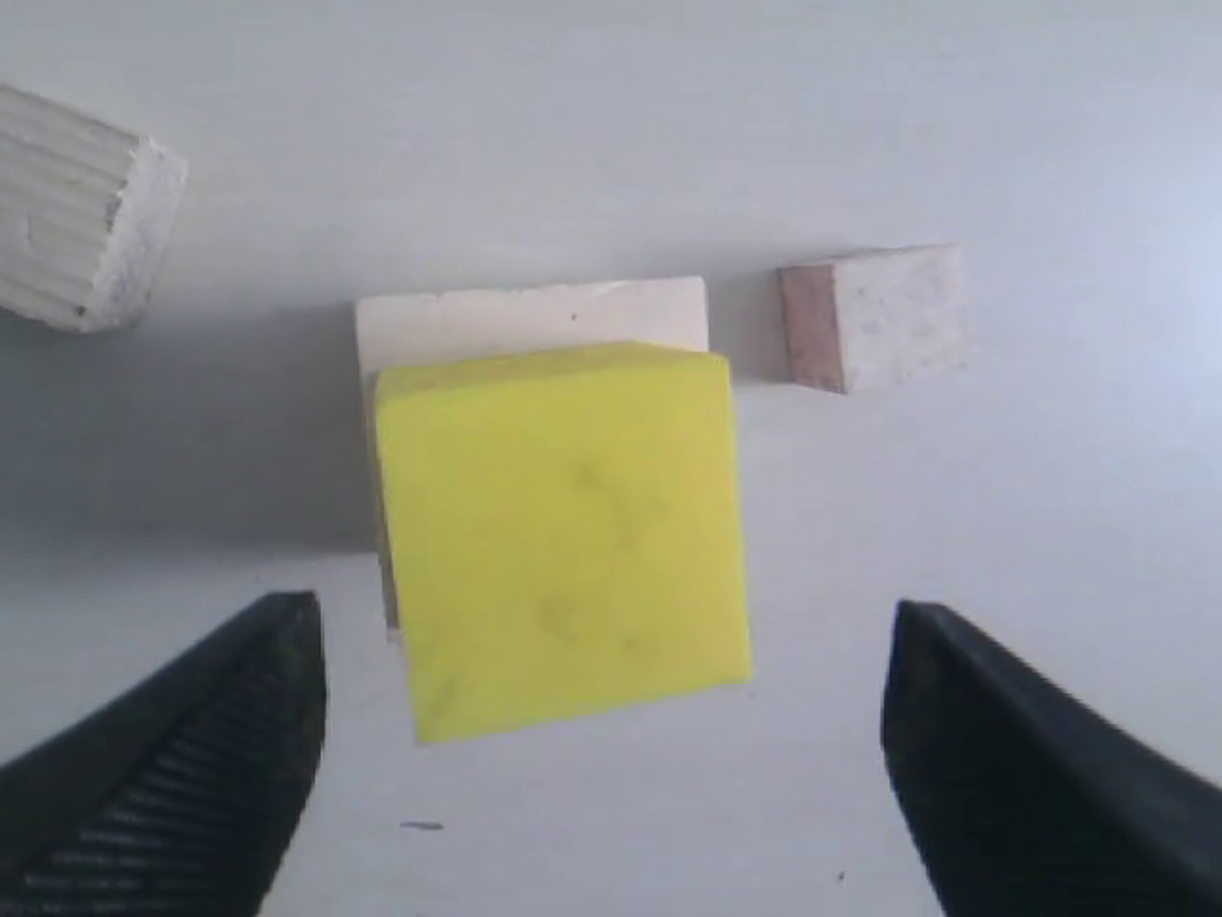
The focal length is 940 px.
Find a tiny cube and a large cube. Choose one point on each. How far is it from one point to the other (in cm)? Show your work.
Tiny cube: at (875, 319), depth ≈ 27.2 cm
Large cube: at (562, 482), depth ≈ 15.5 cm
Gap in the image plane ≈ 9.3 cm
Depth gap = 27.2 - 15.5 = 11.7 cm
Total distance = sqrt(gap in the image plane^2 + depth gap^2) = sqrt(9.3^2 + 11.7^2) = 14.9 cm
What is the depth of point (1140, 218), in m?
0.330
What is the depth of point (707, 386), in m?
0.157
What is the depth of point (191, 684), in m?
0.090
